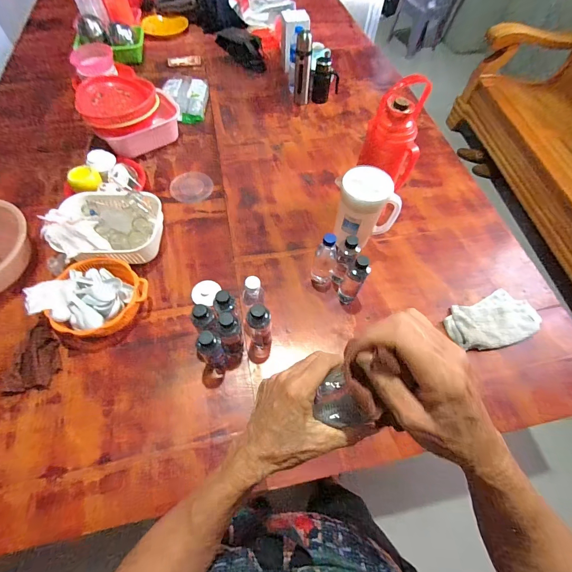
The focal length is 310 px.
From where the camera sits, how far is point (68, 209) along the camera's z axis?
90.5 cm

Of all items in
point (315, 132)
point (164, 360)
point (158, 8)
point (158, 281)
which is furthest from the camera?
point (158, 8)

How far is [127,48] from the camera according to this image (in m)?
1.427

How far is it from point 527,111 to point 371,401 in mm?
2131

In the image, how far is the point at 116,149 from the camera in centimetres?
109.0

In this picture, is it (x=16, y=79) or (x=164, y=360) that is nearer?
(x=164, y=360)

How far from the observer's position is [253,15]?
1.571 metres

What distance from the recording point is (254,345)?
0.787 m

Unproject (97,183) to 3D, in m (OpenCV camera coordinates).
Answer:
(-0.620, -0.337, 1.019)

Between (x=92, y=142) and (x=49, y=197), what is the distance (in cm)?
31.2

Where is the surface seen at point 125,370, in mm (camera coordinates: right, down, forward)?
(-396, 208, 767)

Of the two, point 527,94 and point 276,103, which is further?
point 527,94

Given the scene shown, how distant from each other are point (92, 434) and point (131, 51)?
63.54 inches

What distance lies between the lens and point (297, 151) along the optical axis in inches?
46.39

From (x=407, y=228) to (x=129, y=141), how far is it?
1.009 meters

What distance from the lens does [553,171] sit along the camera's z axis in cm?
148.3

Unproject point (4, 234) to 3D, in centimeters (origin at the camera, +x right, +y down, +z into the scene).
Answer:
(-84.8, -15.5, 93.4)

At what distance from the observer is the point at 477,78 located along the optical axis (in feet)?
6.179

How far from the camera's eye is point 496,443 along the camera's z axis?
0.687ft

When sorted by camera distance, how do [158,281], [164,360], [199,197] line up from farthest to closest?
1. [199,197]
2. [158,281]
3. [164,360]

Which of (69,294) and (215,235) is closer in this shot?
(69,294)

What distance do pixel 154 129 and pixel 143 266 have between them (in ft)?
1.838

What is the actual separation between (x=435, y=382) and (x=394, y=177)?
0.805 metres
